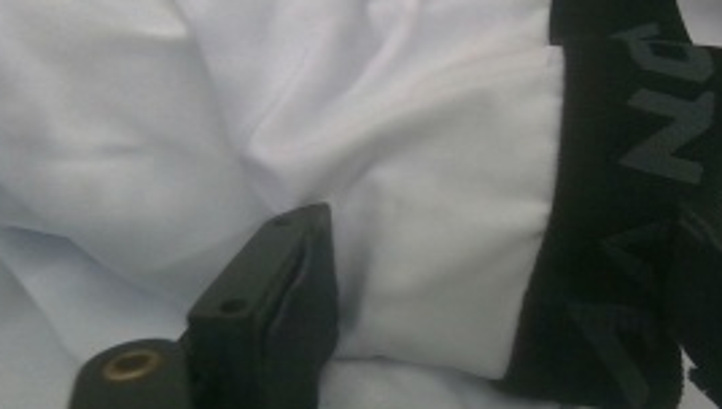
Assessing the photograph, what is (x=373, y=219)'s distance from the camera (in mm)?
98

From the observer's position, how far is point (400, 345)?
96 mm

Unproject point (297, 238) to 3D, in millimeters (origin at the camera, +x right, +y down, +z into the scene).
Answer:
(-9, 5, 87)

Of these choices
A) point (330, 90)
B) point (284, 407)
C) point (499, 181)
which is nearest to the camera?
point (284, 407)

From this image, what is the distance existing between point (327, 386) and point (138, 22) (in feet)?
0.208

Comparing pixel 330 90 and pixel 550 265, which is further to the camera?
pixel 330 90

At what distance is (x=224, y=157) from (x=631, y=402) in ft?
0.256

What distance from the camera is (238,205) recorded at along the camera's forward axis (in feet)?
0.319

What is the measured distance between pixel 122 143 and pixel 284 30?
4.6cm

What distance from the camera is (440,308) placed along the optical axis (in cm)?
9.4

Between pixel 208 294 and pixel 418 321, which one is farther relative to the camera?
pixel 418 321

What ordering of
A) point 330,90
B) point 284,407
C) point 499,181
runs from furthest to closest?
1. point 330,90
2. point 499,181
3. point 284,407

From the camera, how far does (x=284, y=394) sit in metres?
0.074

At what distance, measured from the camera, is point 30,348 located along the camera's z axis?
115mm

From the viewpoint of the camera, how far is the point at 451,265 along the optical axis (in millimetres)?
93

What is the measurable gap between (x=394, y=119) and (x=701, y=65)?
0.170 ft

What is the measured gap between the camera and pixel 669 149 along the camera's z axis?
89 mm

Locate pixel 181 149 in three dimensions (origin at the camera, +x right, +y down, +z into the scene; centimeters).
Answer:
(-2.7, -0.8, 9.4)

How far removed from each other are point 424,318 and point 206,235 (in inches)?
1.44

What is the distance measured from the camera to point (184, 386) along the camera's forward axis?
6.4cm

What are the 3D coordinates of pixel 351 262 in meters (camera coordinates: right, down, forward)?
(-0.001, 0.010, 0.098)

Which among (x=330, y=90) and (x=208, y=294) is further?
(x=330, y=90)

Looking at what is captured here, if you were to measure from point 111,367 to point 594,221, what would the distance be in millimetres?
70
